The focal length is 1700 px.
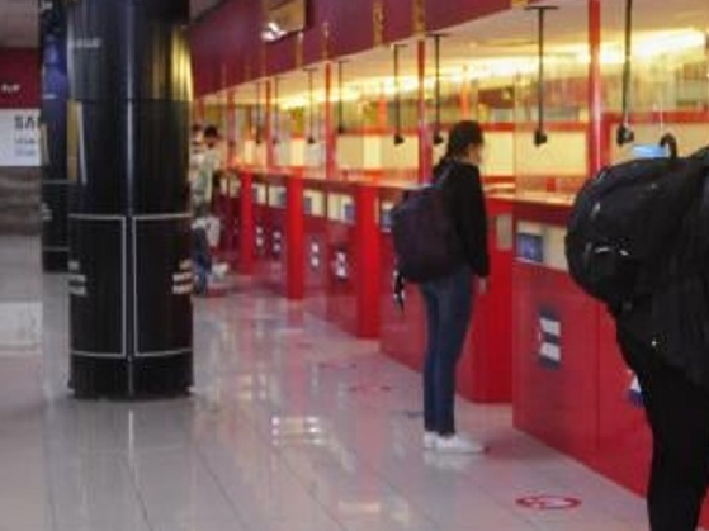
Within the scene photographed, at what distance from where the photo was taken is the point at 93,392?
9.22 metres

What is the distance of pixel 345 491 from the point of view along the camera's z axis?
6.76 metres

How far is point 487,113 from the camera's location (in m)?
12.5

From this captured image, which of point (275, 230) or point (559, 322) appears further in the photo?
point (275, 230)

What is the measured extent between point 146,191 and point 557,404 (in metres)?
2.71

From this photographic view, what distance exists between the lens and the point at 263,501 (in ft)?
21.6

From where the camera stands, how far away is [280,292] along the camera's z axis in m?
15.6

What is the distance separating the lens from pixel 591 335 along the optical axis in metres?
7.16

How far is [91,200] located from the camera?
910 centimetres

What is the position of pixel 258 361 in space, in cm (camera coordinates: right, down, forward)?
(-62, 62, 1086)

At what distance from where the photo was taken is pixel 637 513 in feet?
20.9

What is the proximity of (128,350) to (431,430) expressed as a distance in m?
2.22

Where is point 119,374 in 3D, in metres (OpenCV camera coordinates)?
(-1.27, 0.59, 9.17)

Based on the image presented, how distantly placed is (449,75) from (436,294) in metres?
5.64

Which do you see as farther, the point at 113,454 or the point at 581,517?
the point at 113,454

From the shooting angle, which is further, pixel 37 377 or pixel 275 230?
pixel 275 230

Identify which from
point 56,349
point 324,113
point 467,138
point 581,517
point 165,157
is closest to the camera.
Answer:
point 581,517

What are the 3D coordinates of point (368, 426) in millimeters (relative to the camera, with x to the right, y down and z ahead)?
(68, 791, 8333)

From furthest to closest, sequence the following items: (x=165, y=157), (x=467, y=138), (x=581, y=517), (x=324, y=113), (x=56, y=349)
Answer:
(x=324, y=113) → (x=56, y=349) → (x=165, y=157) → (x=467, y=138) → (x=581, y=517)

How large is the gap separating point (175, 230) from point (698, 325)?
5.07 metres

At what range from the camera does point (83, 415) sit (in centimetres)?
878

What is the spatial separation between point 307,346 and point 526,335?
3.81 metres

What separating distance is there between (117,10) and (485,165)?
3.26 meters
